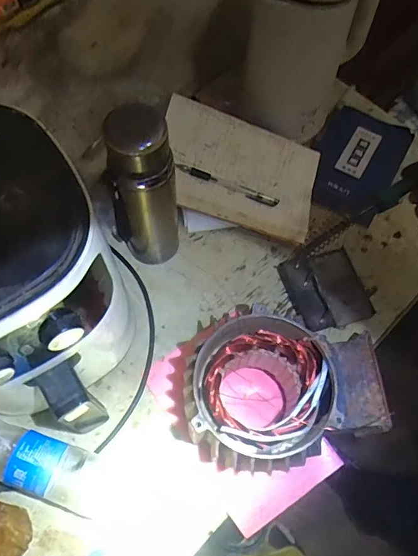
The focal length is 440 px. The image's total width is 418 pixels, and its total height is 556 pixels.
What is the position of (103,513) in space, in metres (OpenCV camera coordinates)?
(-0.124, 0.278, 0.508)

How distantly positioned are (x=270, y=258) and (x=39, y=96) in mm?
370

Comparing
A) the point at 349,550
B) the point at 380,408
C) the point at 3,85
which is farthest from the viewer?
the point at 349,550

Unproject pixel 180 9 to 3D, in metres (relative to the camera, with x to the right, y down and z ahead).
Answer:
(-0.040, -0.374, 0.635)

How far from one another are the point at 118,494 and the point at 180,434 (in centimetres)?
10.0

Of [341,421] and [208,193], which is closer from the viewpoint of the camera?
[341,421]

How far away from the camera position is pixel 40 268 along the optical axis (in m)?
0.340

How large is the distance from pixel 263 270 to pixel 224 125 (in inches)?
8.97

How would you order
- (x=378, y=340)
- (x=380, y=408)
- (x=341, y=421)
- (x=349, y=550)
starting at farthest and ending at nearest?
(x=349, y=550) → (x=378, y=340) → (x=380, y=408) → (x=341, y=421)

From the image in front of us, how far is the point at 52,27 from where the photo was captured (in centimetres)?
51.4

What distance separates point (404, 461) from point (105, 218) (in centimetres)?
102.8

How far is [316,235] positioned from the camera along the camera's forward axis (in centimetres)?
58.3

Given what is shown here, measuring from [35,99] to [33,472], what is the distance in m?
0.437

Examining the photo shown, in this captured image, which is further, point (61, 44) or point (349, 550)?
point (349, 550)

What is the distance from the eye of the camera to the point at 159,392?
0.569 m

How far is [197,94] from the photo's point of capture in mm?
756

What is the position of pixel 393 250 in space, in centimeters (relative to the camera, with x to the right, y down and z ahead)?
(27.1, -4.0, 65.0)

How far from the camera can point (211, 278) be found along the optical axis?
0.641m

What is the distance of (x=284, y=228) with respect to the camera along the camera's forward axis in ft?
2.134

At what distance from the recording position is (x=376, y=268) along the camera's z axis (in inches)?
25.10

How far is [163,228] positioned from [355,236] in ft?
0.946

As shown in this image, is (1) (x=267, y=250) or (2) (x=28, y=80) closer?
(2) (x=28, y=80)

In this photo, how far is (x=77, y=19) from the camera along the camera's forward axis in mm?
530
